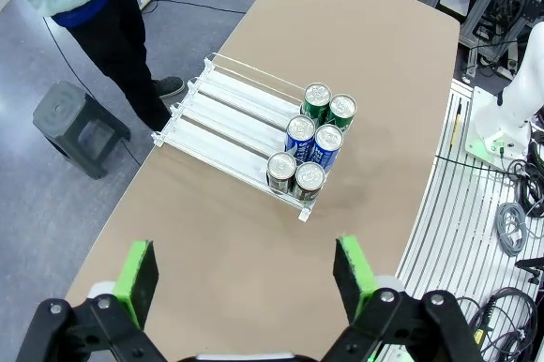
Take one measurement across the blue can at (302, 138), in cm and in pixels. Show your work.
Real span ≈ 4.6 cm
Opposite edges: (286, 136), (312, 140)
Span in the image = √((312 − 286)² + (140 − 136)²) = 26 px
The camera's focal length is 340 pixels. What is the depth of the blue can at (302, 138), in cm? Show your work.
Distance = focal length × real span / span in the image = 340 × 4.6 / 26 = 60.2 cm
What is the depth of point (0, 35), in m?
2.258
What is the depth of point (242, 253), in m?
0.652
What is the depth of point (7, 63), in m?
2.110
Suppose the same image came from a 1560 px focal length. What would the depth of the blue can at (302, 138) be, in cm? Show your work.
Distance = focal length × real span / span in the image = 1560 × 4.6 / 26 = 276.0 cm
